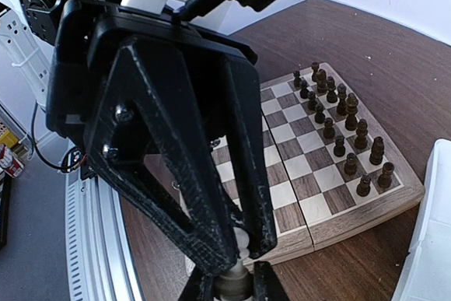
How far away from the fingertips is the board @ column 320, row 211? Roughly is fine.
Close to 20 cm.

